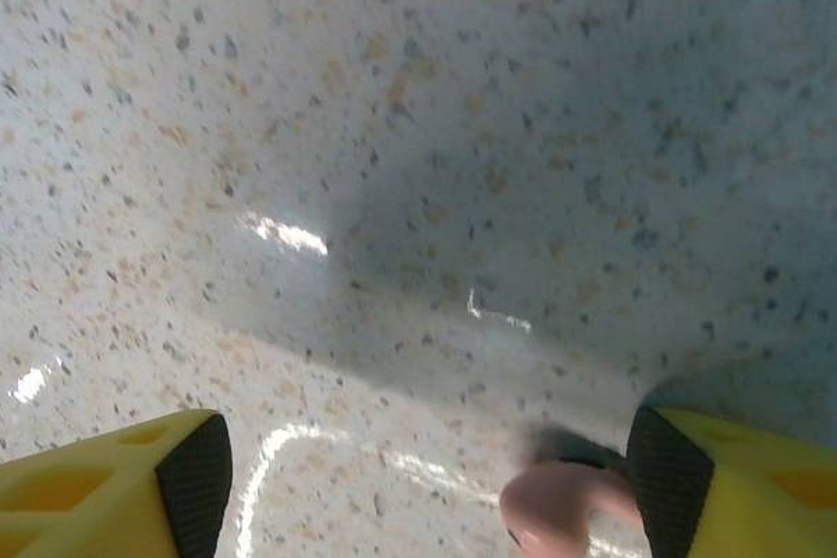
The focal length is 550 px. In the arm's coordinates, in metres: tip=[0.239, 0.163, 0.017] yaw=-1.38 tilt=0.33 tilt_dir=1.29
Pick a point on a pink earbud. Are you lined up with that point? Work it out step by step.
Pink earbud: at (559, 512)
Where the gripper would land: (445, 402)
Error right in the image ≈ 0.022 m
Error up in the image ≈ -0.011 m
Image right, in the arm's axes = (cos(yaw), sin(yaw)) = (cos(-1.38), sin(-1.38)) = (0.190, -0.982)
Image up, in the arm's axes = (-sin(yaw), cos(yaw)) = (0.982, 0.190)
Move = error right · image right + error up · image up = 0.022 · (0.190, -0.982) + (-0.011) · (0.982, 0.190) = (-0.007, -0.024) m
New position = tip + move = (0.239, 0.163) + (-0.007, -0.024) = (0.232, 0.139) m
Length of the move = √((-0.007)² + (-0.024)²) = 0.025 m
Lined up (within 0.02 m)? 0.025 ≥ 0.02, so no
